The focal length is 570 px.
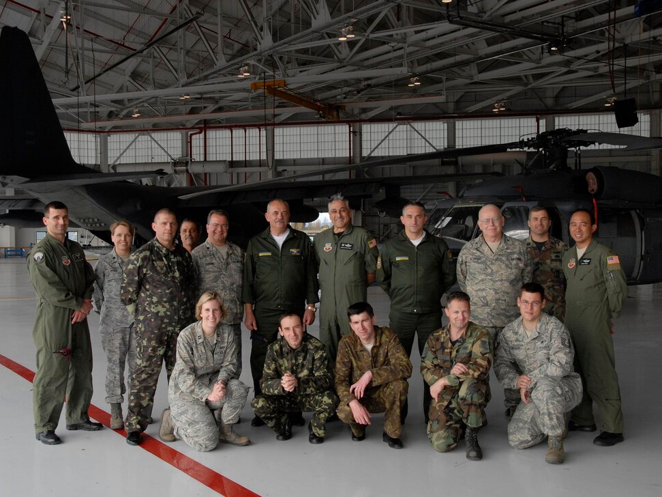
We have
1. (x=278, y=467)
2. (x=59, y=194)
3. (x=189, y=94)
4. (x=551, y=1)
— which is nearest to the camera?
(x=278, y=467)

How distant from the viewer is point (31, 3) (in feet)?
63.0

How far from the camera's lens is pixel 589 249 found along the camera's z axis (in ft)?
13.8

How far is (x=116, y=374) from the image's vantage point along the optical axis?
4.20 meters

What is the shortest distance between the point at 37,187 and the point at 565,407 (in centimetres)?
890

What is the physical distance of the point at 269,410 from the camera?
3986mm

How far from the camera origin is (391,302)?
4547 mm

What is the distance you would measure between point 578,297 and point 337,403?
6.24ft

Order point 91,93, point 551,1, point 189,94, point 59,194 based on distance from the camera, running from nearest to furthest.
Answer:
point 59,194
point 551,1
point 189,94
point 91,93

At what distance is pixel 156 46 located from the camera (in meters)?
19.6

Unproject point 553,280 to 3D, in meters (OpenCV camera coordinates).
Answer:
(1.78, 0.26, 4.62)

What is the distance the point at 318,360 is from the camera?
4.01 metres

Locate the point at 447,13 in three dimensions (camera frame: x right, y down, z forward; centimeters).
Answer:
(247, -496, 1221)

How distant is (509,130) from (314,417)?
25.7m

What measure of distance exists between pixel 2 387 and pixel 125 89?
2273 centimetres

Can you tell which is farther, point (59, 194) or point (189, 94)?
point (189, 94)

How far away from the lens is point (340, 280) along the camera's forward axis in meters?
4.52

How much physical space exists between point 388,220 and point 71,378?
26297 mm

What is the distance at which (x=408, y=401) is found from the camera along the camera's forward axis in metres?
5.03

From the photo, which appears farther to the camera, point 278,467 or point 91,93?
point 91,93

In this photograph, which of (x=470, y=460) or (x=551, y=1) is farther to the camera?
(x=551, y=1)

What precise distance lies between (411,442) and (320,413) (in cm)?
66

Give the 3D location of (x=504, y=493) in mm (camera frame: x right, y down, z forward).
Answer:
(957, 1350, 3179)
